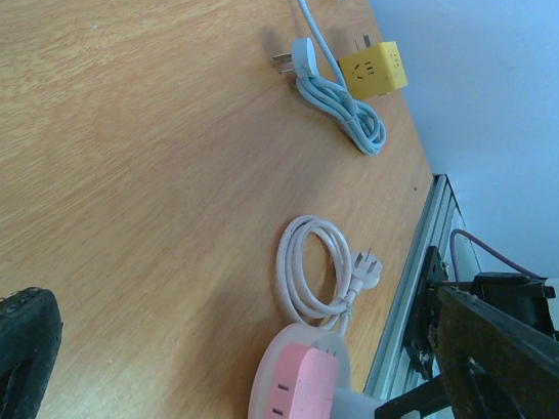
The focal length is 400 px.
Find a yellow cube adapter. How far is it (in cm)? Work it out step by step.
Location: (374, 73)
Edge pixels: (366, 48), (380, 94)
Span in the image = √((380 − 366)² + (94 − 48)²) = 48 px
Actual span ≈ 5.8 cm
Depth = focal length × actual span / span in the image = 400 × 5.8 / 48 = 48.3 cm
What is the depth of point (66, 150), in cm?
21.5
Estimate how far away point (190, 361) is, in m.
0.249
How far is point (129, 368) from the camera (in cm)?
21.7
